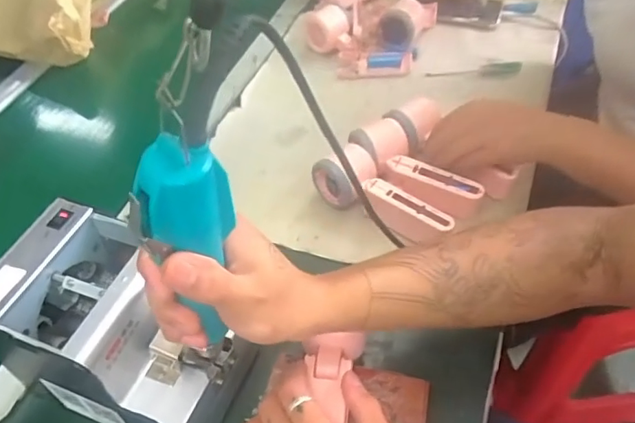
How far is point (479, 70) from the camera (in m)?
0.748
